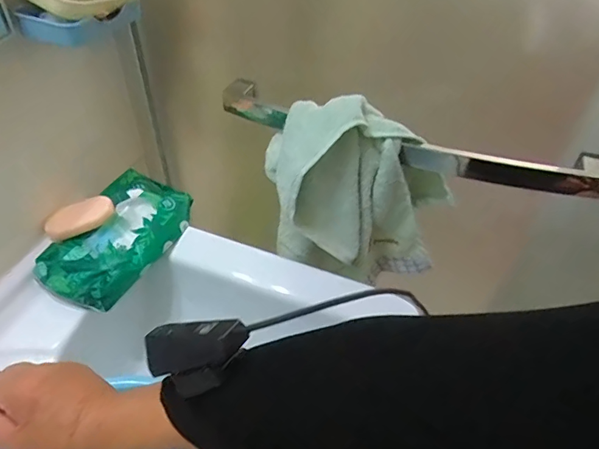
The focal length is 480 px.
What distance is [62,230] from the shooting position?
0.627 meters

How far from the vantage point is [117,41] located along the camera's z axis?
26.56 inches

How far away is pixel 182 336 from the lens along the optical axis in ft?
1.090

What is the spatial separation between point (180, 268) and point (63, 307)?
0.148 meters

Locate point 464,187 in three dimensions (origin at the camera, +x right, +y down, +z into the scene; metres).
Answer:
(0.218, -0.049, 0.629)

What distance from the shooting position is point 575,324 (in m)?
0.255

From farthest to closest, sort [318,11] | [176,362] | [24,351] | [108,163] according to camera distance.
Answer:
[318,11] → [108,163] → [24,351] → [176,362]

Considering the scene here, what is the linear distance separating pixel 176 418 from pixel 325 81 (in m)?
0.732

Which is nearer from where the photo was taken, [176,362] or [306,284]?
[176,362]

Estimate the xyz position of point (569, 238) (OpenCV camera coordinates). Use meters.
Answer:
(0.370, 0.019, 0.650)

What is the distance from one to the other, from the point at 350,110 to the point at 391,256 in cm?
23.1

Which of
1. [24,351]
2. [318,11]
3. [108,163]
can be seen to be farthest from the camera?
[318,11]

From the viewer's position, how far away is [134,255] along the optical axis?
594mm

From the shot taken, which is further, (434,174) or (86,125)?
(86,125)

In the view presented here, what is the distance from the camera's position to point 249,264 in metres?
0.623

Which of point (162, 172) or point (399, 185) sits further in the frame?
point (162, 172)

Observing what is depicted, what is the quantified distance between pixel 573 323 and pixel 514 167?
0.308 m

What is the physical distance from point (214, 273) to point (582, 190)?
454 millimetres

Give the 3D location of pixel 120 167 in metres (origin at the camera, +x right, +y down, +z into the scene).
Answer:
(-0.285, -0.091, 0.759)

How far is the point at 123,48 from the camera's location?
26.72 inches

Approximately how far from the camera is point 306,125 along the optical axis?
547mm

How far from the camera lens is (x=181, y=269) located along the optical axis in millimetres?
639

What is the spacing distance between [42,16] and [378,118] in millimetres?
380
